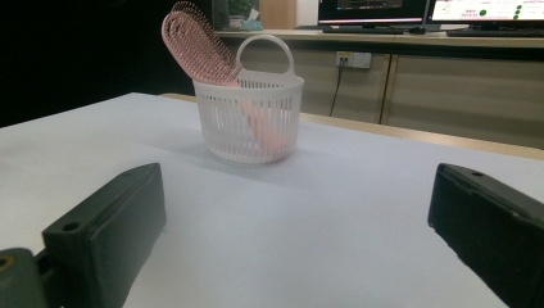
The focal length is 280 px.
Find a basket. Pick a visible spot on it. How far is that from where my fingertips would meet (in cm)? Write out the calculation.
Where the fingertips would meet: pixel (293, 174), depth ≈ 11.2 cm
Basket: pixel (248, 112), depth ≈ 30.5 cm
Forward = object depth - fingertip depth = 30.5 - 11.2 = 19.3 cm
Right of the fingertips ≈ -3.4 cm
Down from the fingertips ≈ -5.4 cm
Straight-line distance = √(forward² + right² + down²) = √(19.3² + (-3.4)² + (-5.4)²) = 20.3 cm
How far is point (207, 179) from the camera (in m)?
0.312
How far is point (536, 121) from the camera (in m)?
1.193
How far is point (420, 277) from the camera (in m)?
0.193
